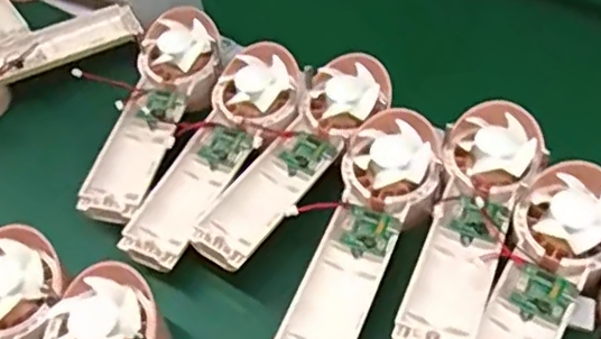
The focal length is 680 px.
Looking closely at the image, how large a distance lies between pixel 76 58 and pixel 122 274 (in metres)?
0.228

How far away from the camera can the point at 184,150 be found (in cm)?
46.4

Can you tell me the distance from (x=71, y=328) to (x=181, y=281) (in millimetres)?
71

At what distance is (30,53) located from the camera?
21.47 inches

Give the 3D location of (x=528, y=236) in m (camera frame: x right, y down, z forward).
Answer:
(0.136, 0.040, 0.398)

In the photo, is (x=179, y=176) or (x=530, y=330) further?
(x=179, y=176)

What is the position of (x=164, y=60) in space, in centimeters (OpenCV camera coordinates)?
(-10.0, -8.1, 51.0)

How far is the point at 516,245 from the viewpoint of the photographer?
0.394 metres

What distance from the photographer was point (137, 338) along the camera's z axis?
36.9 centimetres

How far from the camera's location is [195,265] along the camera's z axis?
42.4 centimetres

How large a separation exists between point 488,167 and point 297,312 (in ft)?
0.479

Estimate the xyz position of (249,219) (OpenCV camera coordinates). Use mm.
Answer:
(-32, 32, 435)

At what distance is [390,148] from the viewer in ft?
1.394

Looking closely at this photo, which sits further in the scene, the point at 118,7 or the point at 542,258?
the point at 118,7

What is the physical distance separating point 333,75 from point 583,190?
7.22 inches

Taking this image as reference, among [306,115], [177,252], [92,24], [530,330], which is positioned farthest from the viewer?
[92,24]

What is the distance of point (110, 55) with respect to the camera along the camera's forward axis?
56.5cm

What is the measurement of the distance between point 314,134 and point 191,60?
0.115 meters

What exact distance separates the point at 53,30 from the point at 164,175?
19.5 cm

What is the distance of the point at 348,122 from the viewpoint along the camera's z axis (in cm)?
46.7

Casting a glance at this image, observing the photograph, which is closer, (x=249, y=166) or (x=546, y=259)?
(x=546, y=259)

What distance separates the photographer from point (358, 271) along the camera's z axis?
0.408m

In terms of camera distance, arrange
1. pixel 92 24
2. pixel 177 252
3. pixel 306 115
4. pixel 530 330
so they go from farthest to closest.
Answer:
pixel 92 24, pixel 306 115, pixel 177 252, pixel 530 330
